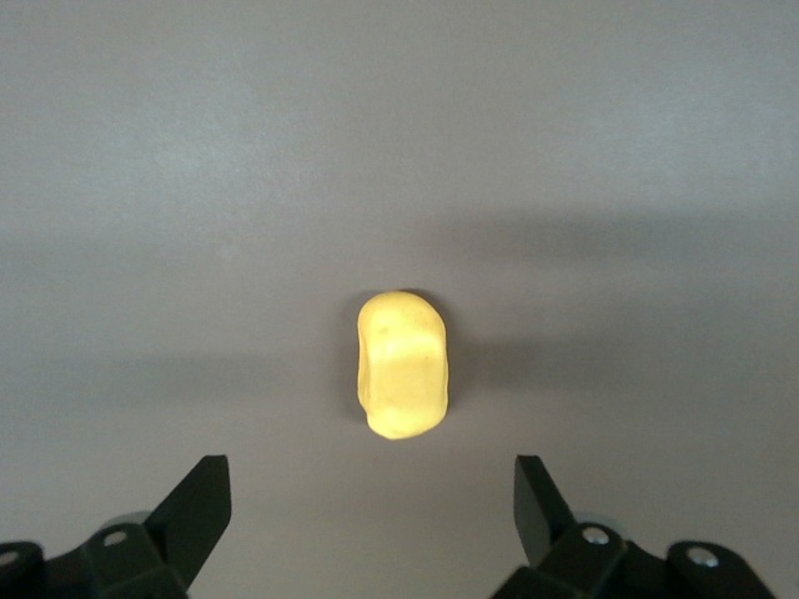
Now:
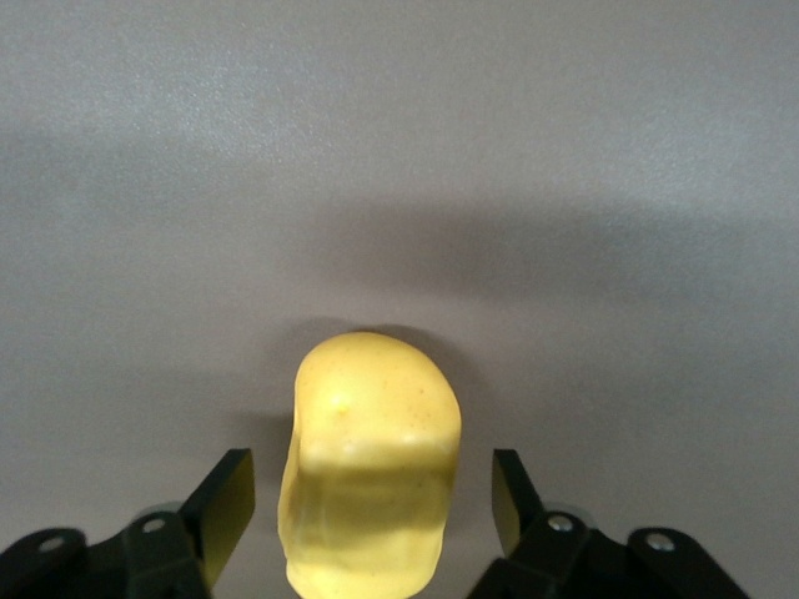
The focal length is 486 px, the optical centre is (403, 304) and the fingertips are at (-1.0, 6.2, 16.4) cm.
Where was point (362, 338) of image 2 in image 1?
[394, 294]
